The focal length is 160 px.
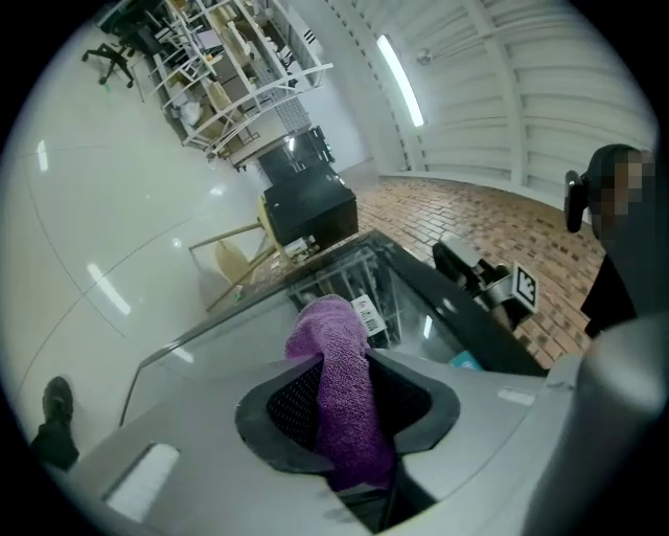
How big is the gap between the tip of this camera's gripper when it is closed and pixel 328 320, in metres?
0.022

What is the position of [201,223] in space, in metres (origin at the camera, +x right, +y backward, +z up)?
(-1.298, -1.173, 0.429)

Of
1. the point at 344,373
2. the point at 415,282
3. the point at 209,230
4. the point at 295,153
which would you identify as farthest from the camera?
the point at 295,153

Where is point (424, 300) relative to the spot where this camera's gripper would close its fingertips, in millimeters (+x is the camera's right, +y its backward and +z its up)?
(88, -53, 17)

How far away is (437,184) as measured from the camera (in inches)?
55.67

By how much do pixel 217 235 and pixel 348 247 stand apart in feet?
5.522

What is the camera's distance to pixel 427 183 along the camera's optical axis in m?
1.546

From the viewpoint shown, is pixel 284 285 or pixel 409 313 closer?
pixel 409 313

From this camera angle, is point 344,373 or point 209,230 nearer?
point 344,373

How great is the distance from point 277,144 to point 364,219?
3.101 metres

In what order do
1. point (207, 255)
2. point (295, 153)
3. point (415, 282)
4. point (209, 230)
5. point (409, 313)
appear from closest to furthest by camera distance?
1. point (409, 313)
2. point (415, 282)
3. point (207, 255)
4. point (209, 230)
5. point (295, 153)

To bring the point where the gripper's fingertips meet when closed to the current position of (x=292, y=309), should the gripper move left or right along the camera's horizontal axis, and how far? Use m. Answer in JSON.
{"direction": "left", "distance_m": 0.096}

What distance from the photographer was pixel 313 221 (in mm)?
815

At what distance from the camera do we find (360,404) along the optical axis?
7.4 centimetres

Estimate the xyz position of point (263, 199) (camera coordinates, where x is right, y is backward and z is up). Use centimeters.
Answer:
(-48.4, -90.8, 44.8)

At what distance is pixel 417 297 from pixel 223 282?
1.492 metres

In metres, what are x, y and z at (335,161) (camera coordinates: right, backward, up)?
(-0.100, -3.323, 2.555)

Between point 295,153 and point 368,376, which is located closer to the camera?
point 368,376

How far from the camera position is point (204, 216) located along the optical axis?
125.4cm

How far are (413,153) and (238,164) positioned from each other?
10.886ft

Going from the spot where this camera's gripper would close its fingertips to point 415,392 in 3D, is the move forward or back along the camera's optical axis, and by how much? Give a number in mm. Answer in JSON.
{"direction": "back", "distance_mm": 54}

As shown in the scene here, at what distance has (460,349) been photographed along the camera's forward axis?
0.111 meters

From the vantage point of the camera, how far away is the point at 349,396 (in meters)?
0.077

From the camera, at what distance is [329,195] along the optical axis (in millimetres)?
821

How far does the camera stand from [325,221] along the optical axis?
0.858 meters

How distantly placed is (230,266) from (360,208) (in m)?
1.415

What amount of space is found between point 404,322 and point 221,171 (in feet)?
10.126
